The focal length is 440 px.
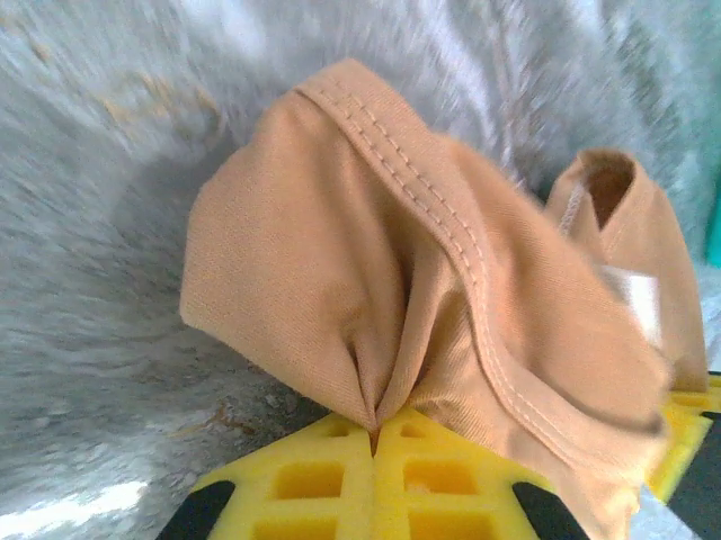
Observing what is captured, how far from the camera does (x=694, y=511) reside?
0.468 ft

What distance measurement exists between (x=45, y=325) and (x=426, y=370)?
0.072 metres

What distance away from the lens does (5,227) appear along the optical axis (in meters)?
0.073

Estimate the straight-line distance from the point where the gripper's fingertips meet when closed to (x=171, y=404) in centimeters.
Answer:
4.4

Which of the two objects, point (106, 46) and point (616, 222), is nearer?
point (106, 46)

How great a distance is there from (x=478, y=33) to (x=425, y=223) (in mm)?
86

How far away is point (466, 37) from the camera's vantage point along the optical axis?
13.3cm

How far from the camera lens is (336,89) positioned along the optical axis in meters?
0.085

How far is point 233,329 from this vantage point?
0.260ft

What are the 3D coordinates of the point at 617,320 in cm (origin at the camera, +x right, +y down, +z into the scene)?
(7.0, 1.4, 12.2)

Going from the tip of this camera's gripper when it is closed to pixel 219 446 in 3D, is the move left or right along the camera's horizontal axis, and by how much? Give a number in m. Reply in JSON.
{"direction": "left", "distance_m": 0.037}

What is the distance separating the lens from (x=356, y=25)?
10.8cm

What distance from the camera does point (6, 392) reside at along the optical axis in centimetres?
7.7

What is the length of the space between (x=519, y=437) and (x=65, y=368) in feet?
0.320

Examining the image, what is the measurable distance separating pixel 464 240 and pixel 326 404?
4.1 centimetres

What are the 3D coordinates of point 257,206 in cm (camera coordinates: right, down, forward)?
(-2.0, -1.2, 8.0)

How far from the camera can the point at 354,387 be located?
83 mm

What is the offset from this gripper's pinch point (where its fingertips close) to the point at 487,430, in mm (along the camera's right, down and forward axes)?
(26, 0, 5)

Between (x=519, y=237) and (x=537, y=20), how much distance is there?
9.1 centimetres

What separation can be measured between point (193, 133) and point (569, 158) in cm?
15.6

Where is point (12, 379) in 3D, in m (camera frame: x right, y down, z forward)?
(-0.062, 0.019, 0.077)

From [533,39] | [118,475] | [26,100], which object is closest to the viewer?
[26,100]

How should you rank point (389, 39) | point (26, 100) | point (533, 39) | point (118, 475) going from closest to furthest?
1. point (26, 100)
2. point (118, 475)
3. point (389, 39)
4. point (533, 39)

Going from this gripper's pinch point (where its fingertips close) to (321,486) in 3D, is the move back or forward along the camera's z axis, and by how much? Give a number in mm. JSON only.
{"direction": "back", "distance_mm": 21}

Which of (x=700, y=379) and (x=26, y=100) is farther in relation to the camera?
(x=700, y=379)

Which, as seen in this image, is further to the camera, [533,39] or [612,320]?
[533,39]

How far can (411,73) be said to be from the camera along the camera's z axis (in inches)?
4.80
